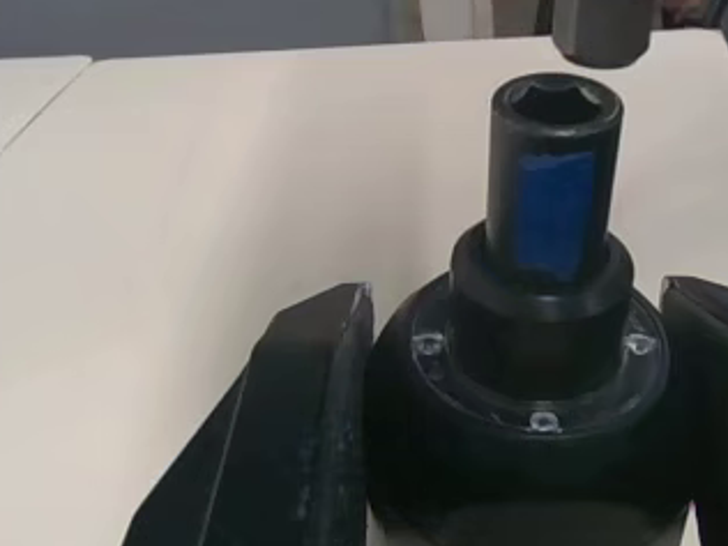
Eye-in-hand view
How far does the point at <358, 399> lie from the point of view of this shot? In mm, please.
83mm
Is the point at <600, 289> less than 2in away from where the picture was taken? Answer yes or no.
No
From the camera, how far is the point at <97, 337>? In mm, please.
344mm
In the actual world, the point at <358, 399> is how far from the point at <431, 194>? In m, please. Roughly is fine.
0.32m
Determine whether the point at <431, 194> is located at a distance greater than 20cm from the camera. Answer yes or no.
Yes
